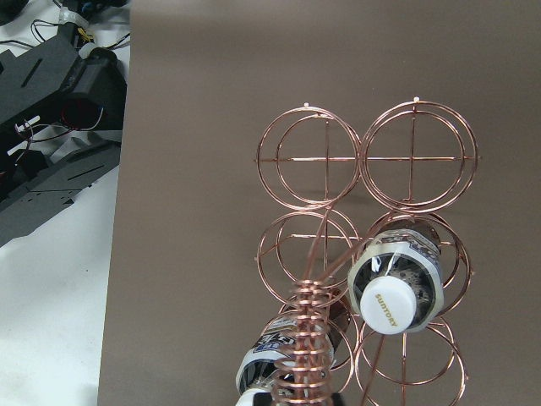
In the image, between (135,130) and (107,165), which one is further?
(107,165)

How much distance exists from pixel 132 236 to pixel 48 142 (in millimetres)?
246

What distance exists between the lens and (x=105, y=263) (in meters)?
0.633

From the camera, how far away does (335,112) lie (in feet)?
1.602

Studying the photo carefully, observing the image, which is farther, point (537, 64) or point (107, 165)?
point (107, 165)

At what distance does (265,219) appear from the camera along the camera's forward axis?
0.504m

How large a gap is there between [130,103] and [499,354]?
1.847 ft

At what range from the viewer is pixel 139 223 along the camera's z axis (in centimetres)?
51.9

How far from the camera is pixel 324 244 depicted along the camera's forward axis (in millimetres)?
497

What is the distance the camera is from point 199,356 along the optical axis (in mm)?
522

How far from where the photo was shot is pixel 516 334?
482 millimetres

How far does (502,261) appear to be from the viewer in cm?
47.9

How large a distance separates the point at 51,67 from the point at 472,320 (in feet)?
2.022

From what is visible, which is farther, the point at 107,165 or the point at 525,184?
the point at 107,165

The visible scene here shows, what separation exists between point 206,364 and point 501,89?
506mm

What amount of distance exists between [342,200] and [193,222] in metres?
0.193

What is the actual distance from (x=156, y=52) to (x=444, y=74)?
358mm

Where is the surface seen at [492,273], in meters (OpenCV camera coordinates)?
(0.271, 0.084, 0.481)

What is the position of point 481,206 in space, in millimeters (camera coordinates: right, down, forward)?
(256, 2, 478)

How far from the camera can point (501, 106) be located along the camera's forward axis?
0.470 m

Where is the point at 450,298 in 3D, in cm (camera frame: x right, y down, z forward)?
(22.3, 11.5, 48.7)
